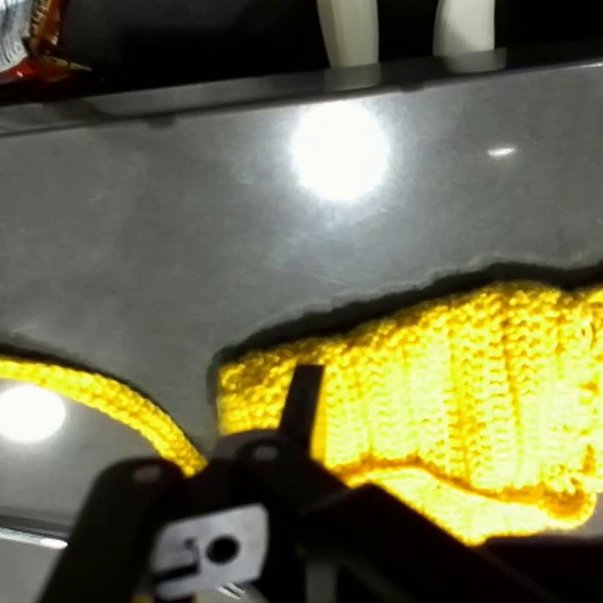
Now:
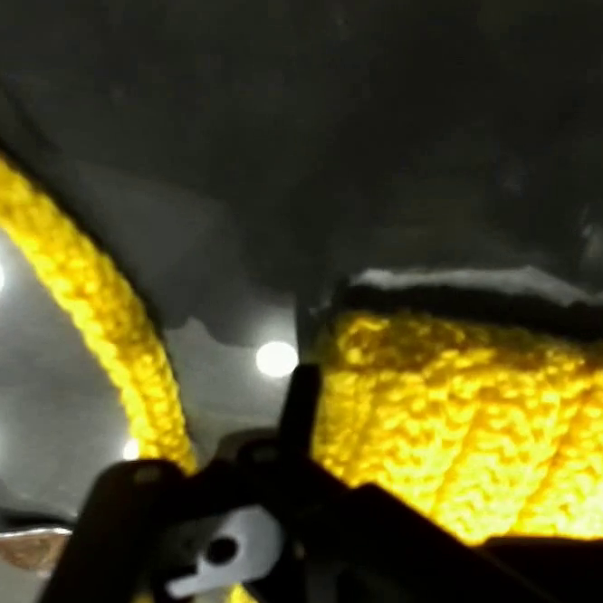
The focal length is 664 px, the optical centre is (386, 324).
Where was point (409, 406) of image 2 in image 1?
[264, 400]
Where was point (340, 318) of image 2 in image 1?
[220, 371]
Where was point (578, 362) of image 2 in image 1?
[344, 339]
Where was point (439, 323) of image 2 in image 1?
[266, 355]
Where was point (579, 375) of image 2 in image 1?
[347, 345]
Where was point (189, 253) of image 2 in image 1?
[133, 370]
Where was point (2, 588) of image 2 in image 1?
hidden
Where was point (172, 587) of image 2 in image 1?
on the gripper
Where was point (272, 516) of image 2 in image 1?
on the gripper
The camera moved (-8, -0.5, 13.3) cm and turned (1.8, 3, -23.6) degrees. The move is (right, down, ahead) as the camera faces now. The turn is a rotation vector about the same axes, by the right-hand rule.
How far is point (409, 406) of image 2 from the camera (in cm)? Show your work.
In image 1: (264, 400)
Lens distortion: small
With the camera's turn undone = (264, 400) rotated by (-1.8, -3, 23.6) degrees = (203, 358)
Disparity in x = 203 - 409 = -206 px
Pixels from centre = 203 - 386 = -183 px
Depth = (focal length * move right - pixels from centre * move ahead) / disparity = (664 * (-8) - (-183) * 13.3) / (-206) = (-5312 - (-2433.9)) / (-206) = -2878.1 / (-206) = 14.0 cm
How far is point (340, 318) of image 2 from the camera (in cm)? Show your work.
In image 1: (220, 371)
Lens distortion: small
With the camera's turn undone = (220, 371) rotated by (-1.8, -3, 23.6) degrees = (174, 314)
Disparity in x = 174 - 340 = -166 px
Pixels from centre = 174 - 386 = -212 px
Depth = (focal length * move right - pixels from centre * move ahead) / disparity = (664 * (-8) - (-212) * 13.3) / (-166) = (-5312 - (-2819.6)) / (-166) = -2492.4 / (-166) = 15.0 cm
